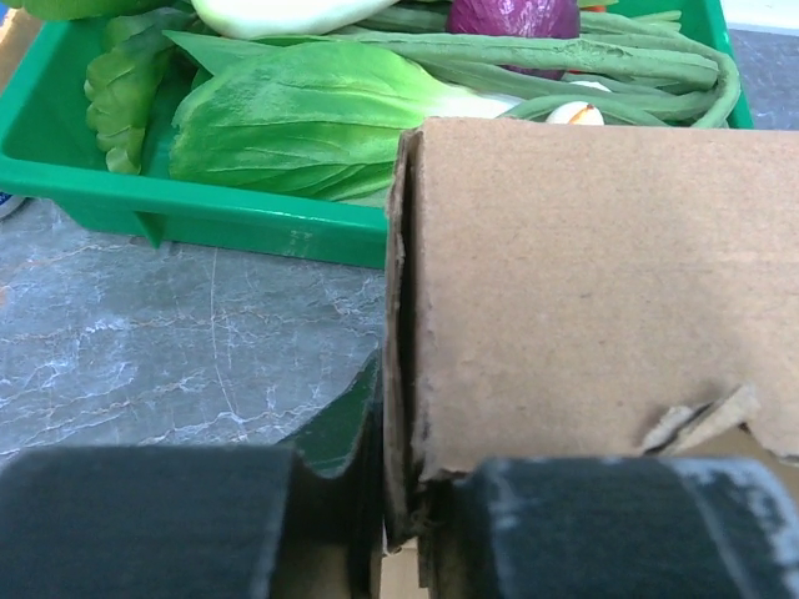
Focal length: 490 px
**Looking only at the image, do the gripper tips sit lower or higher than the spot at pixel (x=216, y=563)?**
In the image, the gripper tips appear higher than the spot at pixel (x=216, y=563).

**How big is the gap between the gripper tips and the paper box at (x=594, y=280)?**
0.083 m away.

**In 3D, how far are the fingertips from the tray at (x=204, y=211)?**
0.115 m, roughly.

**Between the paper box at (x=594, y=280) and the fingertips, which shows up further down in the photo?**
The fingertips are further down in the photo.

